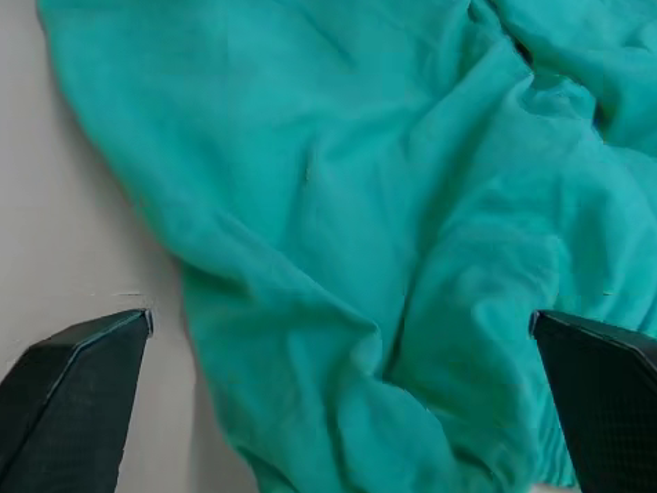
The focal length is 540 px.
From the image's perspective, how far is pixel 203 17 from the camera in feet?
0.626

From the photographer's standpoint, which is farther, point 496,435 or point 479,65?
point 479,65

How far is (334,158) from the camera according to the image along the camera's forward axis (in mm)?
181

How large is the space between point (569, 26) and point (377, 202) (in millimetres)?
173

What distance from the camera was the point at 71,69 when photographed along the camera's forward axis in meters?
0.170

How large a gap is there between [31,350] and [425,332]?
0.098 meters

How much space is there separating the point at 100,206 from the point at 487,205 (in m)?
0.121

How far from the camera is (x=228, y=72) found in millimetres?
178

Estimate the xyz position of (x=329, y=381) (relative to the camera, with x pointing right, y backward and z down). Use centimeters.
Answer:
(0.0, -12.3, 3.1)

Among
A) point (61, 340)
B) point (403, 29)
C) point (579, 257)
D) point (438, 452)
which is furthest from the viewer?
point (403, 29)

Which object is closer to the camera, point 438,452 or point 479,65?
point 438,452

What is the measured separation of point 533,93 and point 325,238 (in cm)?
14.6

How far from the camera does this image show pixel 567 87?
0.235 meters

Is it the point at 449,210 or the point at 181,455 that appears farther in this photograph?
the point at 449,210

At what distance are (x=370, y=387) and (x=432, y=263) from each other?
5.4cm

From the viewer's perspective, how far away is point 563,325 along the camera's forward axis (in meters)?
0.093

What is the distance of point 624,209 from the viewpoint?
17.6cm

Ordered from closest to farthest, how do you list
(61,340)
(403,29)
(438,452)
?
1. (61,340)
2. (438,452)
3. (403,29)

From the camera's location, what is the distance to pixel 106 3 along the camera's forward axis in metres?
0.188

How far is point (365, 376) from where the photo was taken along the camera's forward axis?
12.3 cm

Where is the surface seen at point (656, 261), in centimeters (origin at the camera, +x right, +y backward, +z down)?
(10.5, -17.5, 0.5)

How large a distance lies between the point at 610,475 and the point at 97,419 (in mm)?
74

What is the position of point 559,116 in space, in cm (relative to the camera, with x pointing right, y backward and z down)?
(9.6, -22.8, -5.4)
